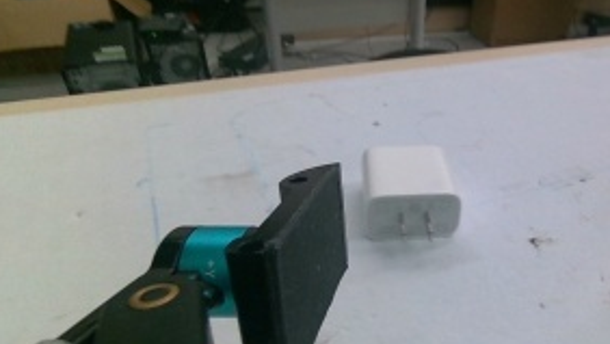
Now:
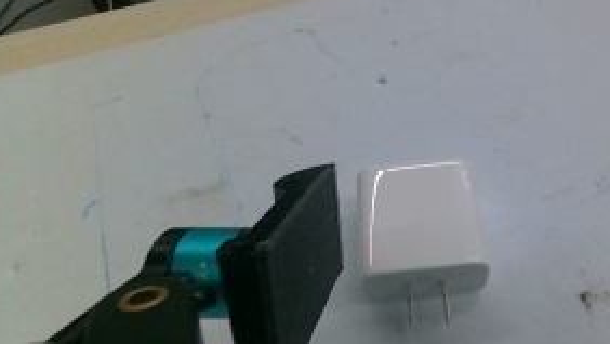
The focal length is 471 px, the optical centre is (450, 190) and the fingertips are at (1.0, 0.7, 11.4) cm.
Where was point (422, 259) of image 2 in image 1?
[412, 189]
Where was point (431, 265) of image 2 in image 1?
[419, 192]
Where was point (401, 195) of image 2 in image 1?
[395, 160]
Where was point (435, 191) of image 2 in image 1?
[420, 160]
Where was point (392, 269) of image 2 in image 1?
[390, 194]
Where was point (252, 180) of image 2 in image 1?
[274, 171]
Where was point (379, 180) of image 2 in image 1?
[378, 152]
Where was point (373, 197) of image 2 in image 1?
[374, 161]
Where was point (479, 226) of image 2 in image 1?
[452, 180]
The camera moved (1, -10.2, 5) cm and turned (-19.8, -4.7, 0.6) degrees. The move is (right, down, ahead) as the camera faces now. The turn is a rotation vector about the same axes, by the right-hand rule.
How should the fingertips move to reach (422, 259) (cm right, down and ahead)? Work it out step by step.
Same point in image 1: (412, 189)
Lens distortion: small
Corrected for the turn = (412, 189) rotated by (19.8, 4.7, -0.6) degrees = (449, 20)
Parallax in y = 20 − 259 = -239 px
Pixels from centre = 20 − 190 = -170 px
Depth = (focal length × move down − pixels from centre × move ahead) / parallax = (471 × (-10.2) − (-170) × 5) / (-239) = (-4804.2 − (-850)) / (-239) = -3954.2 / (-239) = 16.5 cm
Right of the camera = (x − centre x) × depth / focal length = (422 − 450) × 16.5 / 471 = -1.0 cm
Down from the camera = (y − centre y) × depth / focal length = (259 − 190) × 16.5 / 471 = 2.4 cm
From the fingertips = (right, down, depth) − fingertips = (-1.0, 2.4, 16.5) − (1.0, 0.7, 11.4) = (-2.0, 1.7, 5.1) cm
Between the fingers? no
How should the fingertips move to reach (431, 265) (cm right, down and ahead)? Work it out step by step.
Same point in image 1: (419, 192)
Lens distortion: small
Corrected for the turn = (419, 192) rotated by (19.8, 4.7, -0.6) degrees = (456, 23)
Parallax in y = 23 − 265 = -242 px
Pixels from centre = 23 − 190 = -167 px
Depth = (focal length × move down − pixels from centre × move ahead) / parallax = (471 × (-10.2) − (-167) × 5) / (-242) = (-4804.2 − (-835)) / (-242) = -3969.2 / (-242) = 16.4 cm
Right of the camera = (x − centre x) × depth / focal length = (431 − 450) × 16.4 / 471 = -0.7 cm
Down from the camera = (y − centre y) × depth / focal length = (265 − 190) × 16.4 / 471 = 2.6 cm
From the fingertips = (right, down, depth) − fingertips = (-0.7, 2.6, 16.4) − (1.0, 0.7, 11.4) = (-1.7, 1.9, 5.0) cm
Between the fingers? no
